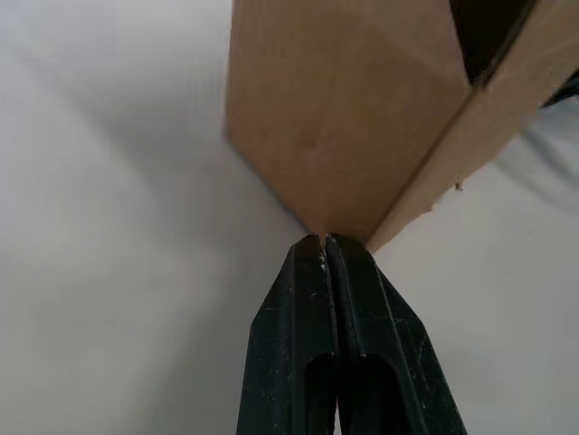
checking depth order, pixel 221,272 or pixel 291,285 nearer the camera? Answer: Of pixel 221,272 and pixel 291,285, the one in front from the camera's view is pixel 291,285.
Less than 0.2 metres from the camera: is that where pixel 362,213 is? Answer: Yep.
What's the camera depth reading for pixel 404,147? Answer: Pixel 404,147 is at a depth of 0.069 metres.
Based on this photo, what's the distance between pixel 221,272 and pixel 291,285? Answer: The segment joining pixel 221,272 and pixel 291,285 has a length of 0.039 metres.
How far would I have to move to get from pixel 362,213 to pixel 375,282 in a straight line? Answer: As the crow flies, pixel 362,213 to pixel 375,282 is 0.022 metres.
From the camera, how far is pixel 303,269? Answer: In this image, the depth of pixel 303,269 is roughly 0.073 metres.
Given 0.1 metres, is pixel 377,60 nearer the camera than that? Answer: Yep.
does pixel 375,282 exceed 0.1 metres in distance from the camera Answer: Nope.
